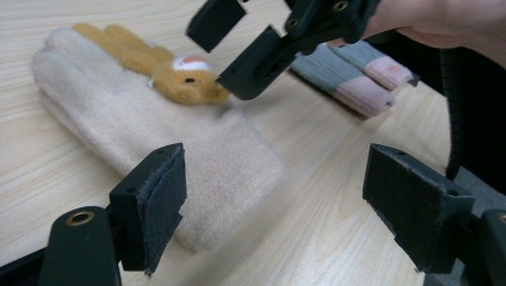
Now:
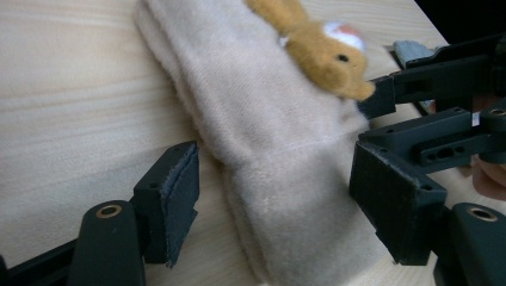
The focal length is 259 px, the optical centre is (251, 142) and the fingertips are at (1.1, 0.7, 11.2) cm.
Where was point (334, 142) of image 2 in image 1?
[213, 134]
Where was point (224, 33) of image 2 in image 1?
[103, 95]
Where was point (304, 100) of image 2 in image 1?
[175, 116]
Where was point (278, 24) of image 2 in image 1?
[147, 71]
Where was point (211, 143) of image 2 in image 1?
[120, 170]
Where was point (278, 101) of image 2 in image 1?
[155, 125]
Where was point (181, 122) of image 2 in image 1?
[102, 165]
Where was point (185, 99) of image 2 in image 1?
[92, 149]
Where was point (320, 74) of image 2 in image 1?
[177, 97]
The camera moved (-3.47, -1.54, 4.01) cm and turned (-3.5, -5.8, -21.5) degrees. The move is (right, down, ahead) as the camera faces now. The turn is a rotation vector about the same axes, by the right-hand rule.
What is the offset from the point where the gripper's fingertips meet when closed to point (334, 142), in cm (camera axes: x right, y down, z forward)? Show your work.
Same point in image 1: (213, 134)
Lens distortion: small
Corrected for the turn = (213, 134) rotated by (3.5, 5.8, 21.5) degrees = (247, 110)
Shift in x = 247 - 334 = -87 px
Pixels from centre = 247 - 251 = -4 px
Depth = (focal length * move right - pixels from centre * move ahead) / shift = (259 * (-3.47) - (-4) * 4.01) / (-87) = (-898.73 - (-16.04)) / (-87) = -882.69 / (-87) = 10.1 cm
Right of the camera = (x - centre x) * depth / focal length = (334 - 251) * 10.1 / 259 = 3.2 cm
Down from the camera = (y - centre y) * depth / focal length = (142 - 142) * 10.1 / 259 = 0.0 cm
From the fingertips = (right, down, depth) - fingertips = (3.2, 0.0, 10.1) - (1.1, 0.7, 11.2) = (2.1, -0.7, -1.1) cm
Is that point where the fingertips would close? maybe
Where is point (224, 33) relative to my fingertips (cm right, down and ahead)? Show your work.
Same point in image 1: (103, 95)
Lens distortion: small
Corrected for the turn = (103, 95) rotated by (3.5, 5.8, 21.5) degrees = (162, 36)
Shift in x = 162 - 224 = -62 px
Pixels from centre = 162 - 251 = -89 px
Depth = (focal length * move right - pixels from centre * move ahead) / shift = (259 * (-3.47) - (-89) * 4.01) / (-62) = (-898.73 - (-356.89)) / (-62) = -541.84 / (-62) = 8.7 cm
Right of the camera = (x - centre x) * depth / focal length = (224 - 251) * 8.7 / 259 = -0.9 cm
Down from the camera = (y - centre y) * depth / focal length = (33 - 142) * 8.7 / 259 = -3.7 cm
From the fingertips = (right, down, depth) - fingertips = (-0.9, -3.7, 8.7) - (1.1, 0.7, 11.2) = (-2.0, -4.4, -2.5) cm
Is that point where the fingertips would close? no
